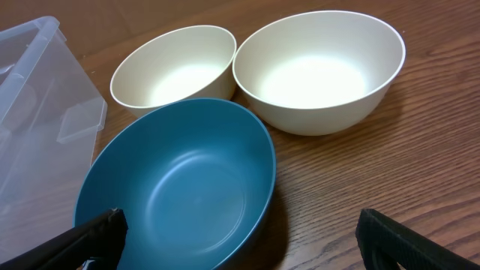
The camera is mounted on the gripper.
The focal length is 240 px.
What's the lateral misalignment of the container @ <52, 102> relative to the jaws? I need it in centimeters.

Left: 20.2 centimeters

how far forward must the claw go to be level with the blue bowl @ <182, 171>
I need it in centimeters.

15.3 centimeters

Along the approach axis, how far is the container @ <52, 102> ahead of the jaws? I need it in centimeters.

17.9 centimeters

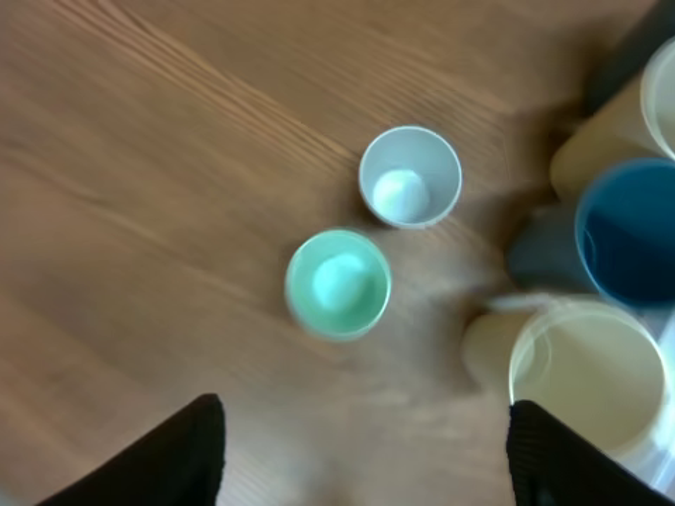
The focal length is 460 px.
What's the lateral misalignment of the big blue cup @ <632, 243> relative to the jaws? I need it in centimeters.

Right: 20.0 centimeters

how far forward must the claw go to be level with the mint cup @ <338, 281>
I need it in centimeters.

29.5 centimeters

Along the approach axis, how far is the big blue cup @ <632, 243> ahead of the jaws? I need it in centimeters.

24.4 centimeters

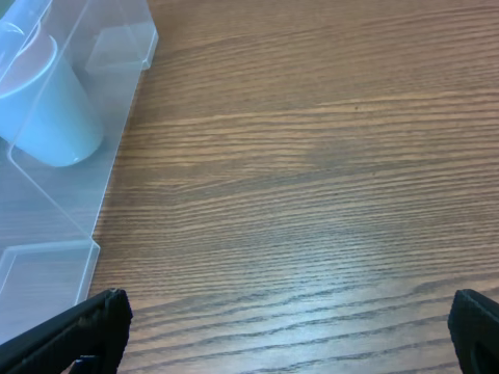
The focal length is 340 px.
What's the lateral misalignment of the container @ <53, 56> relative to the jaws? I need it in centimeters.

Left: 14.2 centimeters

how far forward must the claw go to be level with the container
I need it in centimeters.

14.5 centimeters

